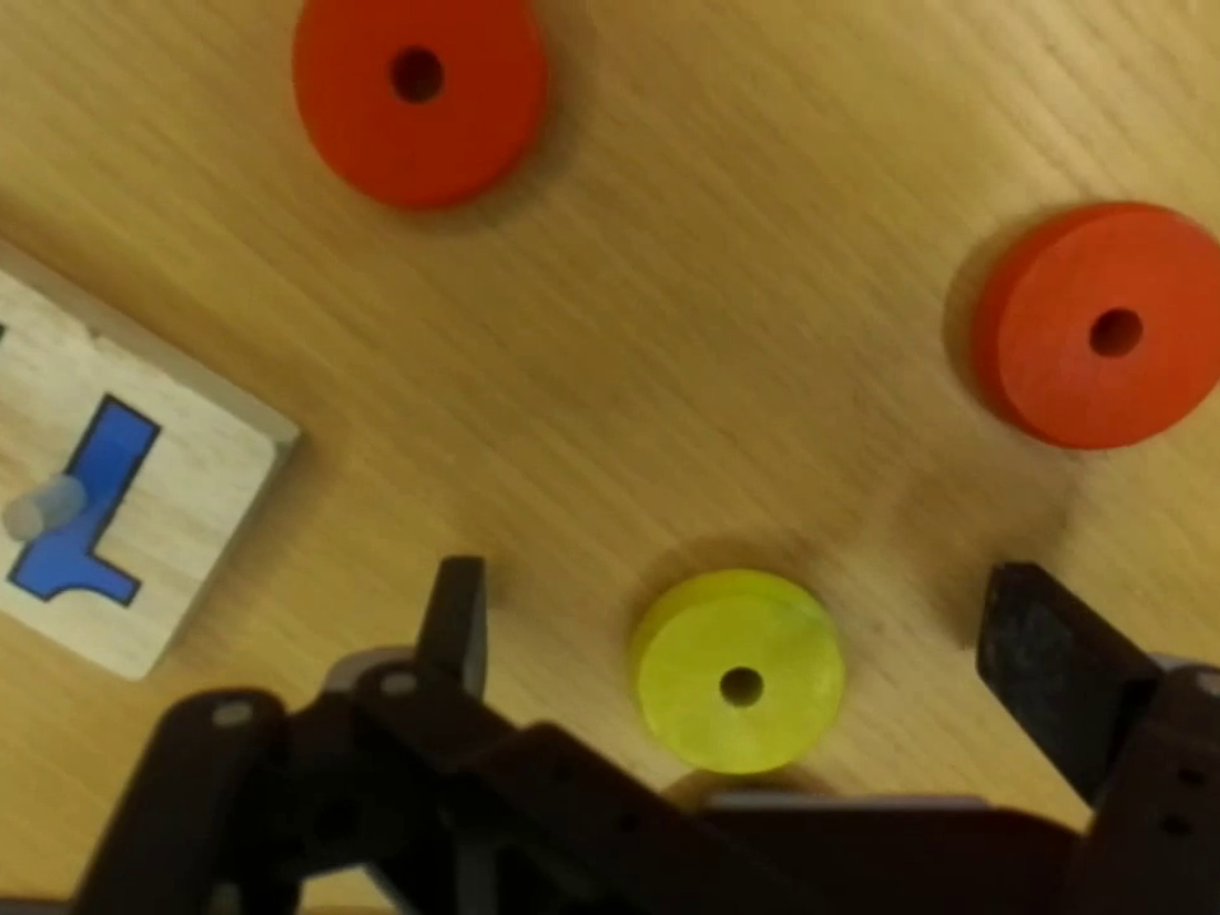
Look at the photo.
To crop away whatever lies beyond the yellow disc at (736, 646), on the side opposite the orange disc at (1108, 309), which edge of the image would you trim, left or right?
Answer: left
Turn this picture upside down. Is the yellow disc at (736, 646) then on the left or right of the orange disc at (1108, 309)?
Answer: right
Is the wooden peg board at (6, 389) closer to the image's right edge than to its left edge?
Answer: no
